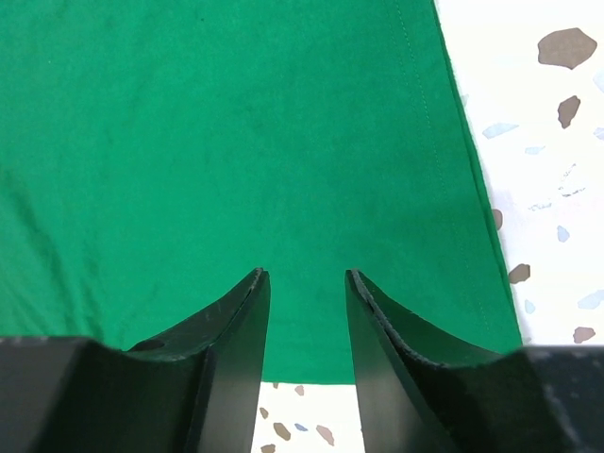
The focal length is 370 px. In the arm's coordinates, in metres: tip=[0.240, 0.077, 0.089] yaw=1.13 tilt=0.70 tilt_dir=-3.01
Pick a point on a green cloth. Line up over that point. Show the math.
Green cloth: pixel (192, 143)
Spot straight below the gripper: (363, 226)
Error right in the picture ≈ -0.118 m
Error up in the picture ≈ 0.044 m
Picture right, in the arm's axes = (cos(yaw), sin(yaw)) = (cos(1.13), sin(1.13)) = (0.427, 0.904)
Picture up, in the arm's axes = (-sin(yaw), cos(yaw)) = (-0.904, 0.427)
Move = error right · picture right + error up · picture up = -0.118 · (0.427, 0.904) + 0.044 · (-0.904, 0.427) = (-0.090, -0.088) m
New position = tip + move = (0.240, 0.077) + (-0.090, -0.088) = (0.150, -0.011) m
Distance to move = √((-0.090)² + (-0.088)²) = 0.126 m
Lined up before the move (within 0.02 m)? 0.126 ≥ 0.02, so no
